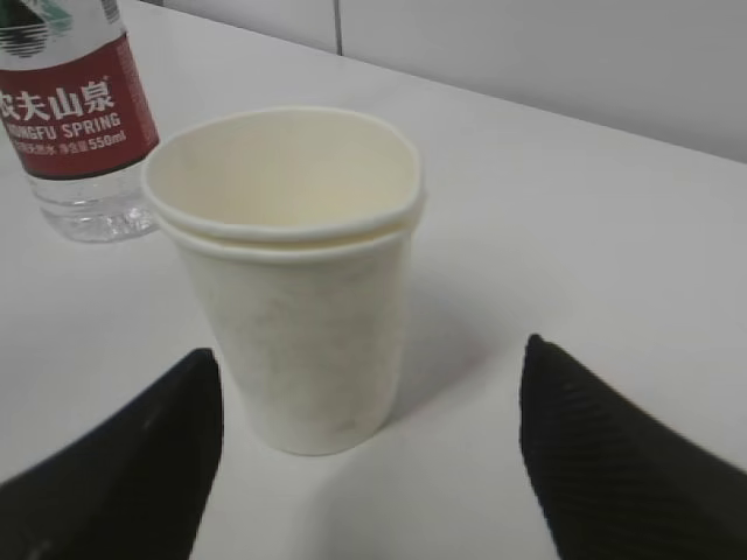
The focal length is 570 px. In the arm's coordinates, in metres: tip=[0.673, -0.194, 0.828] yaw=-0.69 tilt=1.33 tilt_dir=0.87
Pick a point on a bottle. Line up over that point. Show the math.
Bottle: at (77, 118)
Going straight down, the gripper lands at: (366, 532)
Gap right in the picture ~ -0.122 m
Gap up in the picture ~ 0.155 m
Picture right, in the arm's axes = (cos(yaw), sin(yaw)) = (cos(-0.69), sin(-0.69)) = (0.771, -0.637)
Picture up, in the arm's axes = (-sin(yaw), cos(yaw)) = (0.637, 0.771)
Move = gap right * picture right + gap up * picture up = -0.122 * (0.771, -0.637) + 0.155 * (0.637, 0.771) = (0.005, 0.197) m
Target = tip + move = (0.673, -0.194) + (0.005, 0.197) = (0.678, 0.003) m
Distance to move = sqrt(0.005**2 + 0.197**2) = 0.197 m
Lined up before the move (within 0.02 m)? 0.197 >= 0.02, so no
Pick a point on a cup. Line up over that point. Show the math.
Cup: at (292, 292)
Going straight down, the gripper lands at: (366, 532)
Gap right in the picture ~ -0.019 m
Gap up in the picture ~ 0.027 m
Picture right, in the arm's axes = (cos(yaw), sin(yaw)) = (cos(-0.69), sin(-0.69)) = (0.771, -0.637)
Picture up, in the arm's axes = (-sin(yaw), cos(yaw)) = (0.637, 0.771)
Move = gap right * picture right + gap up * picture up = -0.019 * (0.771, -0.637) + 0.027 * (0.637, 0.771) = (0.003, 0.033) m
Target = tip + move = (0.673, -0.194) + (0.003, 0.033) = (0.676, -0.161) m
Distance to move = sqrt(0.003**2 + 0.033**2) = 0.033 m
Lined up before the move (within 0.02 m)? 0.033 >= 0.02, so no
